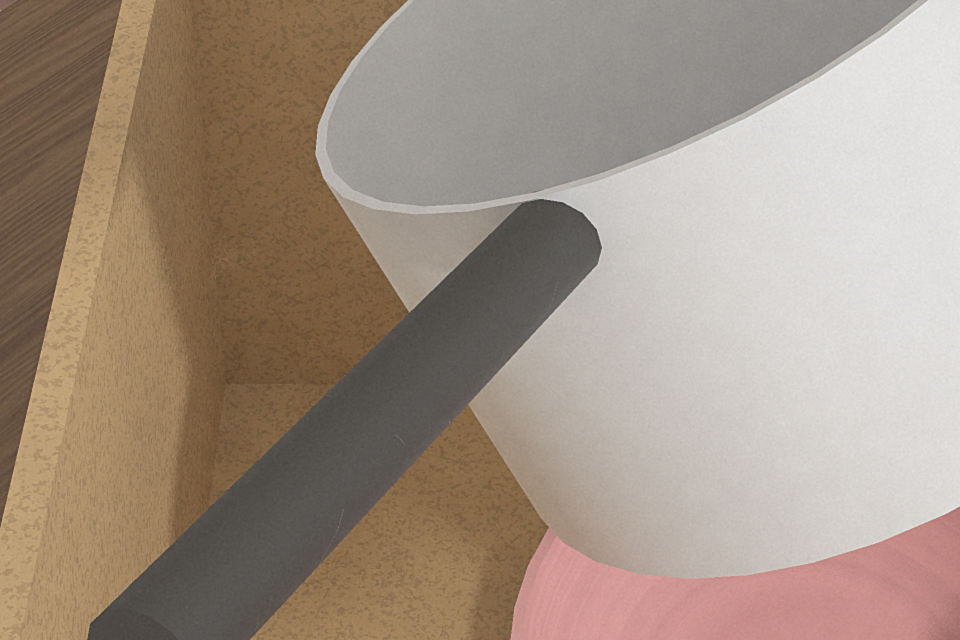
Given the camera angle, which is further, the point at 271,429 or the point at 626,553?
the point at 271,429

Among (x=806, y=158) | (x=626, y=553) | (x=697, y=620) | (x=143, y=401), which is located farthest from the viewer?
(x=143, y=401)

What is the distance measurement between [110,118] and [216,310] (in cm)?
21.6

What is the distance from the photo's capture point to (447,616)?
0.857m

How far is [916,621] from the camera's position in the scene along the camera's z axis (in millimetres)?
669

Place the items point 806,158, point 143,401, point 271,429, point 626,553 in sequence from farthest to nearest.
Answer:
1. point 271,429
2. point 143,401
3. point 626,553
4. point 806,158

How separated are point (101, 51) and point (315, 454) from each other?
2.308ft

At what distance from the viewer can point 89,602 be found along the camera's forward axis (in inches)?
25.51

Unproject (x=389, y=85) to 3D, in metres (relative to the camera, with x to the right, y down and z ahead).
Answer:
(-0.025, -0.064, 0.680)

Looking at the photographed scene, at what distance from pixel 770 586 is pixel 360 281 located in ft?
0.924

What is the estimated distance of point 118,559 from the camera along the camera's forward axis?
27.37 inches

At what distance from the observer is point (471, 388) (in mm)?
499

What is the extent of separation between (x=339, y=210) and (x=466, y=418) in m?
0.097

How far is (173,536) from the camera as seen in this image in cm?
80.7

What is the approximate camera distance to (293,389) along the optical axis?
0.948m

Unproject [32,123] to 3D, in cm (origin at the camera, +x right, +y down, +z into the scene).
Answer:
(-19.6, -8.6, 108.8)

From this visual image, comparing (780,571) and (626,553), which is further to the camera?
(780,571)

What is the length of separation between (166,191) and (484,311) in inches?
11.74

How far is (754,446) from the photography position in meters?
0.573

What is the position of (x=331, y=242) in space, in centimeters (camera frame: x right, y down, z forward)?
(-5.4, -2.8, 90.6)

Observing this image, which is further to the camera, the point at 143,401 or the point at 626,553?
the point at 143,401

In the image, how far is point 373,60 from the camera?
0.676 metres

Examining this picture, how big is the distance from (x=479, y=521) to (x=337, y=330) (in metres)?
0.095
